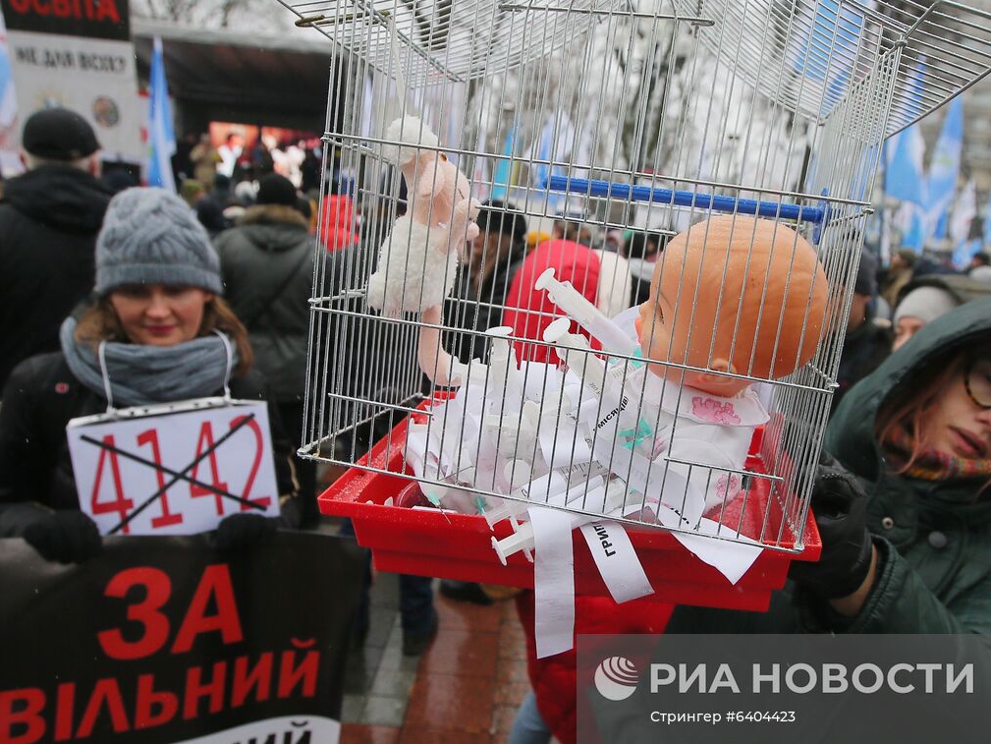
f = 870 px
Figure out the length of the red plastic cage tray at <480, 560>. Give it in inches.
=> 16.3 inches
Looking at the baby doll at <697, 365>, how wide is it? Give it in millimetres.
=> 194 millimetres
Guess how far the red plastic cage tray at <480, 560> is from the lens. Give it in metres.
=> 0.738 metres
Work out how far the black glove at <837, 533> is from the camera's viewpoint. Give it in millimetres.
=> 725 millimetres
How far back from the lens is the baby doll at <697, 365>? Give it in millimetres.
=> 714 millimetres
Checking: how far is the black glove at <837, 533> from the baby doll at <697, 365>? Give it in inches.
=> 7.2 inches
